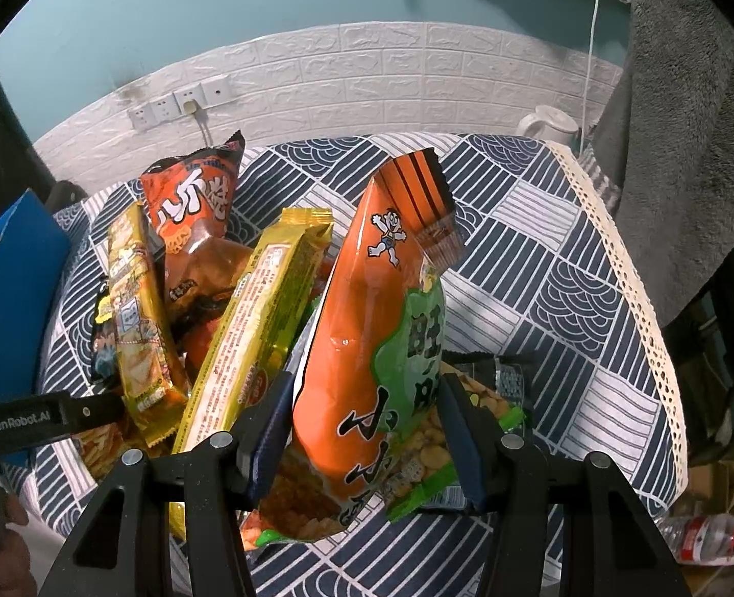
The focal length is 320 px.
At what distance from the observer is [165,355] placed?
152 mm

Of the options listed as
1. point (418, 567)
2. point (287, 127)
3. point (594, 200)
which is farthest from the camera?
point (287, 127)

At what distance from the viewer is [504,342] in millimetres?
215

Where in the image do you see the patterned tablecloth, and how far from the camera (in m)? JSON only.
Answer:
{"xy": [559, 298], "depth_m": 0.223}

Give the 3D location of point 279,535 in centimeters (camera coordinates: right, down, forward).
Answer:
(-3.1, 8.3, 8.4)

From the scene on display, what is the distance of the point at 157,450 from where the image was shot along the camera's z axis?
0.145m

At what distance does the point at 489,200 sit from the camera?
278mm

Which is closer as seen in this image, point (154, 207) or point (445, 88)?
point (154, 207)

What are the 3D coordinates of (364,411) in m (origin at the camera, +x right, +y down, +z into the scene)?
(-0.001, 0.035, 0.092)

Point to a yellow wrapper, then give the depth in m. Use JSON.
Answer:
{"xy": [258, 318], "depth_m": 0.155}

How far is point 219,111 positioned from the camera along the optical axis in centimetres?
66.5

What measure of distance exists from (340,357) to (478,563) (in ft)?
0.509

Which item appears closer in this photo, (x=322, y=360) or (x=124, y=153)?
(x=322, y=360)

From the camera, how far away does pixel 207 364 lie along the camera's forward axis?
0.145 m

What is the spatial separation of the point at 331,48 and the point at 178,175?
60.9 cm

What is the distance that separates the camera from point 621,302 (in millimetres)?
204

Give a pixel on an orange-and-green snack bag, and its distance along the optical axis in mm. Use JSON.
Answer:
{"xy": [375, 339], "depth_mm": 93}

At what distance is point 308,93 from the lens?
26.19 inches

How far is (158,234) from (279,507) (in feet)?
0.671

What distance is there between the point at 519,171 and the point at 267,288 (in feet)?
0.924
